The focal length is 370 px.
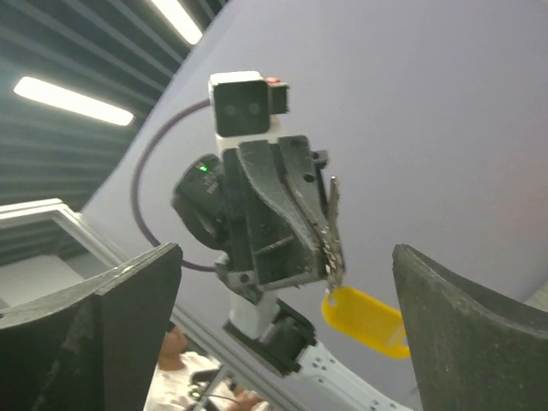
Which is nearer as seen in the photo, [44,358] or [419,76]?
[44,358]

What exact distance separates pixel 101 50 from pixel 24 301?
2.167m

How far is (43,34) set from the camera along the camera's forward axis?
205.7 cm

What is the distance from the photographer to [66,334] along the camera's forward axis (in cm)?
8.0

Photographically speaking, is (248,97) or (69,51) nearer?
(248,97)

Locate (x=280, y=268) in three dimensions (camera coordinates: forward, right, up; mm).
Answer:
(232, 4, -39)

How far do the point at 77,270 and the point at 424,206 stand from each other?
381.8 centimetres

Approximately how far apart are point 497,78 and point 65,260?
4.055 meters

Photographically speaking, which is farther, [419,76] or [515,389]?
[419,76]

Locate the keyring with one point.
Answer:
(333, 233)

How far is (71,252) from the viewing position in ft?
12.951

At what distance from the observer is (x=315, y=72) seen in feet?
2.664

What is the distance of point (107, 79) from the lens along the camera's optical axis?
268.7 centimetres

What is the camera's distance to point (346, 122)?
81.0cm

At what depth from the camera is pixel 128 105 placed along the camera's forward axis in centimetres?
312.6

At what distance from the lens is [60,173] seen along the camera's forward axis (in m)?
3.115

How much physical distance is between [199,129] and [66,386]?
0.826 metres

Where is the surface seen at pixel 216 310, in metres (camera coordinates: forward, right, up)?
(0.877, -0.133, -0.244)
